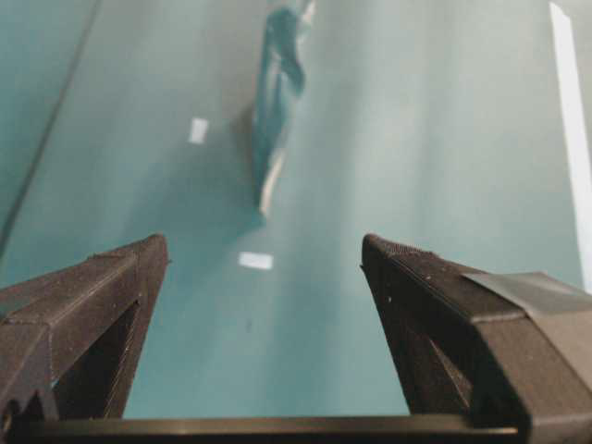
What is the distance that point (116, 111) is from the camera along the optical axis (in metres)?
0.34

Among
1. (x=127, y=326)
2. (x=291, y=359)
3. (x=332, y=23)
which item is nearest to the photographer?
(x=127, y=326)

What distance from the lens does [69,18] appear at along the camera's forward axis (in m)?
0.37

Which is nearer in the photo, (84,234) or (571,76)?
(84,234)

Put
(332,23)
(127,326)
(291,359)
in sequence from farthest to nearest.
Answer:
(332,23), (291,359), (127,326)

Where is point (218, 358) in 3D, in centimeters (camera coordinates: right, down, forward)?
(-3.3, 6.8, 28.8)

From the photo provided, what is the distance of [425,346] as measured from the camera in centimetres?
12.2

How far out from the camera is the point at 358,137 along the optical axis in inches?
14.44

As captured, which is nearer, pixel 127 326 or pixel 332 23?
pixel 127 326

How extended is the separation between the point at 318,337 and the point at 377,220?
7.9 cm

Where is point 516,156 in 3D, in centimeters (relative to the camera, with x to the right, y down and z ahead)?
(14.8, -4.0, 37.5)

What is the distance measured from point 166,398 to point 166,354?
0.068 feet

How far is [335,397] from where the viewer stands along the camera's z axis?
28.7 centimetres

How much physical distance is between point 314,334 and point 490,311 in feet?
0.72

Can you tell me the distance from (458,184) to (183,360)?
0.19m

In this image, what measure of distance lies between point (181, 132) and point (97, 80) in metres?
0.06

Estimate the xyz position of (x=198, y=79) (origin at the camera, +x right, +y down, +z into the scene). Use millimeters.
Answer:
(-54, -87, 367)

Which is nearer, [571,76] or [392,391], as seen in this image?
[392,391]

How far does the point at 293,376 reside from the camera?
0.29m

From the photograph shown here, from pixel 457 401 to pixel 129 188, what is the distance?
0.810ft

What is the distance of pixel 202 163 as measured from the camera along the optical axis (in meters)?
0.34

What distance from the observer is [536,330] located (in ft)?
0.27

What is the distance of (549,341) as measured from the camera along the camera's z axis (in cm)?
8.0
